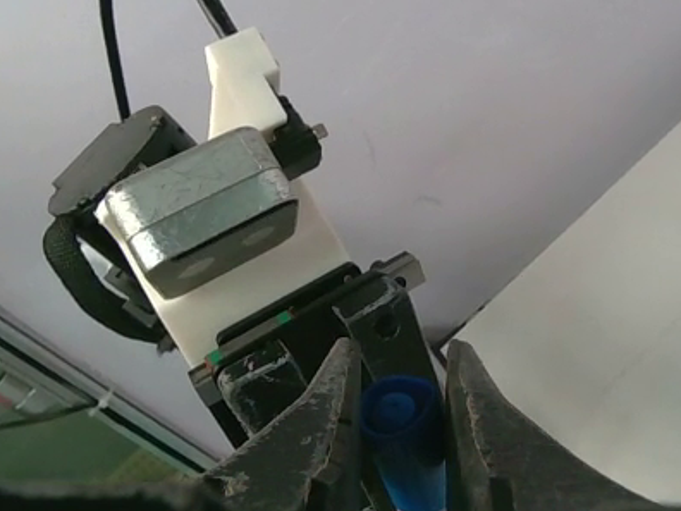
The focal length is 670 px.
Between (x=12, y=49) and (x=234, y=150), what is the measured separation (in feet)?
1.85

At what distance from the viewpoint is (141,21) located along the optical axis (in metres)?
0.66

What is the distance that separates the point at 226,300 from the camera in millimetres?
195

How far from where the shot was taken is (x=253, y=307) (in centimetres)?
19.7

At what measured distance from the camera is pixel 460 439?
0.09 meters

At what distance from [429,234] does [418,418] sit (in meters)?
0.71

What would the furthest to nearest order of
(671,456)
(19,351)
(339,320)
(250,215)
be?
(19,351) > (671,456) > (339,320) > (250,215)

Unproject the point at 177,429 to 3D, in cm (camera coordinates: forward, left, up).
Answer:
(81.1, 19.0, -20.5)

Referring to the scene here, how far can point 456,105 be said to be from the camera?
76.7cm

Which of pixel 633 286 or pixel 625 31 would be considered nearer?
pixel 633 286

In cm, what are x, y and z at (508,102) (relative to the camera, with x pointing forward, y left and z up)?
(78.0, -19.8, 18.0)

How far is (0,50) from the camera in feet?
2.08

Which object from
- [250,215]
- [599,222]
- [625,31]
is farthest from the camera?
[625,31]

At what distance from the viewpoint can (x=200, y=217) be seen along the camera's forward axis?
0.16m

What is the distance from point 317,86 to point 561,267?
31.8 cm

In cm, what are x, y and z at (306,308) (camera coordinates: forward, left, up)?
(19.2, 0.9, -1.5)

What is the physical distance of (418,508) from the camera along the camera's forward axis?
0.442ft

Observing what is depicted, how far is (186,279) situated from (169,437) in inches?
26.54

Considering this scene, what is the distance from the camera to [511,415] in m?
0.10

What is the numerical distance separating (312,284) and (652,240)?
1.662 feet

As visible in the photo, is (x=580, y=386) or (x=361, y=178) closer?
(x=580, y=386)

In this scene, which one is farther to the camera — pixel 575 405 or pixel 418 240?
pixel 418 240

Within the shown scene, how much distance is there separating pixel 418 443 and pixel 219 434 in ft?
2.46
